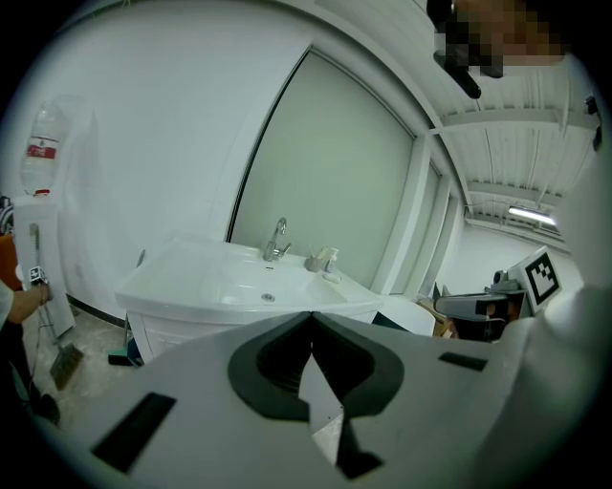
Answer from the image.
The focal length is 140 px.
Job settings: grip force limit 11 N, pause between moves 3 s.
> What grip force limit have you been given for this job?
The grip force limit is 11 N.
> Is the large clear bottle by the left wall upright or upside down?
The bottle is upside down, with its red cap at the bottom.
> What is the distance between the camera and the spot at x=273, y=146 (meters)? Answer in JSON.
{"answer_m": 0.826}
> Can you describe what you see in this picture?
My gripper is in front of a white washbasin with a metal tap, set by a large frosted panel in a white room, with a person's arm and a broom off to the left.
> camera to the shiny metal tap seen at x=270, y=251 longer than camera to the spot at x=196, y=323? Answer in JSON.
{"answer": true}
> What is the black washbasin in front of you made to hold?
The washbasin is white, not black; it holds water.
